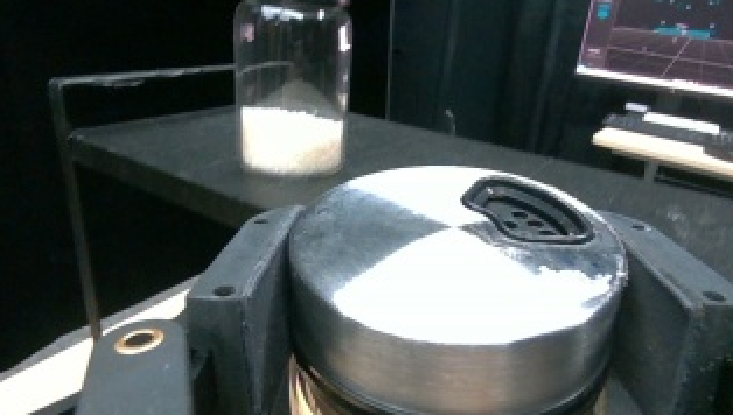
Query: Compute the depth of the brown spice jar located at [456, 278] in camera coordinates. Measure in cm. No need to be exact. Digits only.
Result: 8
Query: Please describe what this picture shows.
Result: A dark gripper holds a round container with a shiny silver lid, while a clear jar partly filled with a white substance stands on a black surface behind it and part of a monitor is visible at the upper right.
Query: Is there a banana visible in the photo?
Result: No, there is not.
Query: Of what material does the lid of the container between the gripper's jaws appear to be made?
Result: The lid appears to be made mainly of metal.
